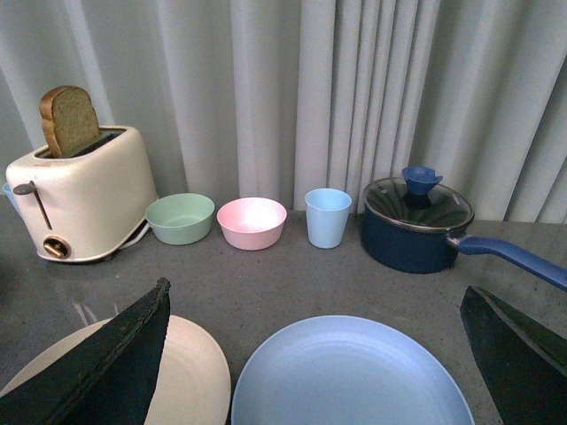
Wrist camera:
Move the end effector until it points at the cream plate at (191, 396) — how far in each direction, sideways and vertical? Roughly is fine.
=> Left by 0.10 m / down by 0.27 m.
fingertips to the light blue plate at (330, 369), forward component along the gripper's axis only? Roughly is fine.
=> 0.17 m.
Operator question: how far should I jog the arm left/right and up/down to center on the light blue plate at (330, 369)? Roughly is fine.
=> Right by 0.04 m / down by 0.27 m.
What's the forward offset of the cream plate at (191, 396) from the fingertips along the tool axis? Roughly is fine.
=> 0.14 m.
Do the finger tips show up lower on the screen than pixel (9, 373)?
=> No.
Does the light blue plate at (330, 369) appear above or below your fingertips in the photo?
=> Below.
